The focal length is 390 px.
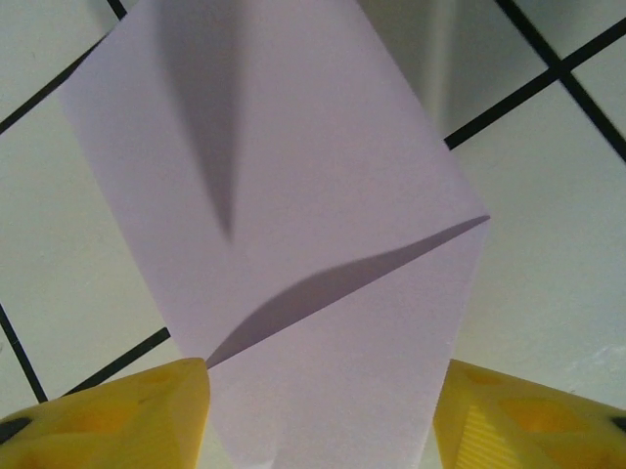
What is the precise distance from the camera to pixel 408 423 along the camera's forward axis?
0.11m

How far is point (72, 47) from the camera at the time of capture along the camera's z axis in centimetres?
14.0

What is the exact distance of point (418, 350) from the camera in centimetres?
10.9

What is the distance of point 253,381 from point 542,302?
88 mm

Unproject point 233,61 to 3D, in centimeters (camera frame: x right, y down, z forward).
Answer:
(-2.5, -5.7, 12.5)

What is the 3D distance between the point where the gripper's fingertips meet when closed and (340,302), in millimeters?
26

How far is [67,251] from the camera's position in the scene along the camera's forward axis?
0.14 meters

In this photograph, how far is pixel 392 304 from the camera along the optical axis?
11.1cm

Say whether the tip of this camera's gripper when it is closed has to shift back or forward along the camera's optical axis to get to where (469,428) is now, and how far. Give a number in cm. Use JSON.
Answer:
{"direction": "back", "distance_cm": 2.1}

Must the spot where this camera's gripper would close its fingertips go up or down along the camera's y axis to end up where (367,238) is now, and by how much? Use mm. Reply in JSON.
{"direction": "up", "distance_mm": 34}

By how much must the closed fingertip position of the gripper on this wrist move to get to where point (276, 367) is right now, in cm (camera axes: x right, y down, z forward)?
(-1.2, 0.7, 2.6)

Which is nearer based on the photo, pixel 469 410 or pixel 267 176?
pixel 469 410

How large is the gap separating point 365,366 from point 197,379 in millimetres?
49

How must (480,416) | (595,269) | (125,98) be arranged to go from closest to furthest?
(480,416) → (595,269) → (125,98)

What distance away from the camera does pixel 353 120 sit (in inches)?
4.49

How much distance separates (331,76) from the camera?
0.382ft

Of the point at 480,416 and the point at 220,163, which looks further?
the point at 220,163

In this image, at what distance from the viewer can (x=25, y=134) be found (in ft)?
0.47

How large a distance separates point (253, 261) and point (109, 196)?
0.193 ft

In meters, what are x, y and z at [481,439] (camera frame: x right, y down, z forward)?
(0.030, 0.036, 0.068)

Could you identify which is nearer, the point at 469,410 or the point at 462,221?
the point at 469,410

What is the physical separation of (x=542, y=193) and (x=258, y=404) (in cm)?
10.5

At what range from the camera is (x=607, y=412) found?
0.216 feet

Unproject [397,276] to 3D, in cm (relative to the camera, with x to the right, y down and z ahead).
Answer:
(2.5, 1.1, 11.0)

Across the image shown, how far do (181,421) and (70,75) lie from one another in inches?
5.12

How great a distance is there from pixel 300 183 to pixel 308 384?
0.201ft

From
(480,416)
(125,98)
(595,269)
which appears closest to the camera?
(480,416)
